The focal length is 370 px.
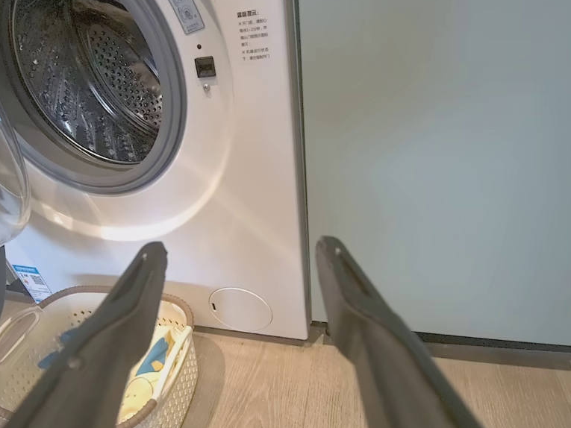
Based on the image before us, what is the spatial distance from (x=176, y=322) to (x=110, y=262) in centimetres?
15.8

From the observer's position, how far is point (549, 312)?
1.693 ft

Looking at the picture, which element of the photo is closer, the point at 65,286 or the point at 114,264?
the point at 114,264

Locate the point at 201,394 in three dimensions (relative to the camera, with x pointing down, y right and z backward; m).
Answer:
(0.292, -0.136, -0.584)

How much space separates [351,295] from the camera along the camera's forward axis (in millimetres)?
85

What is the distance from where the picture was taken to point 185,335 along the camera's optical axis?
0.486m

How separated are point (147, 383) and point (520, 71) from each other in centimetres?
55.5

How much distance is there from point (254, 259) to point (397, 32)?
34.1 cm

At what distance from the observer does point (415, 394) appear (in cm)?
6.6

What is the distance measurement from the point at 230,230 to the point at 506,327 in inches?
16.06

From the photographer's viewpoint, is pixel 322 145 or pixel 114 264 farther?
pixel 114 264

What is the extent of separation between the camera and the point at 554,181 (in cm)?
41.0

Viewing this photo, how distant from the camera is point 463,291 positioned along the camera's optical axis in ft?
1.688

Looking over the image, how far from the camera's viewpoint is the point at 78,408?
0.195 ft

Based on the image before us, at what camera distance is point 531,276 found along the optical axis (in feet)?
1.590

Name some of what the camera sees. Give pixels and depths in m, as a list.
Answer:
- basket [162,413]: 0.455 m

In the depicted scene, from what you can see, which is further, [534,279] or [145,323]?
[534,279]

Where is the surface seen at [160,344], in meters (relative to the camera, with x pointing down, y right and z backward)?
(0.186, -0.178, -0.509)
